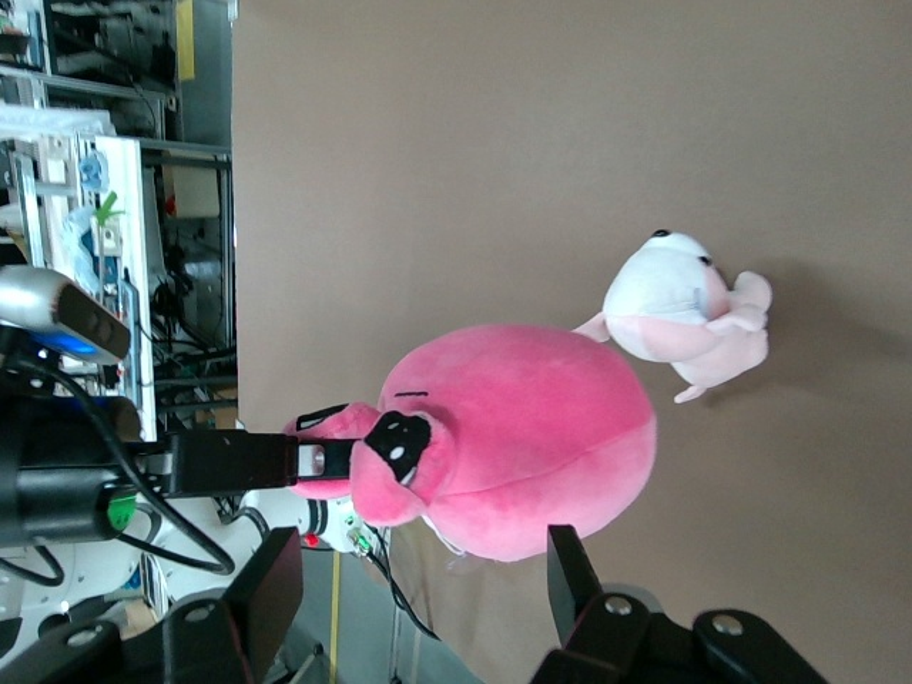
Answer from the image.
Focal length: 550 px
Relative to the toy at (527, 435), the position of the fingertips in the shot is lower.
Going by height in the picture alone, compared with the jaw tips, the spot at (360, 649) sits lower.
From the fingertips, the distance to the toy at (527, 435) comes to 9.9 centimetres.
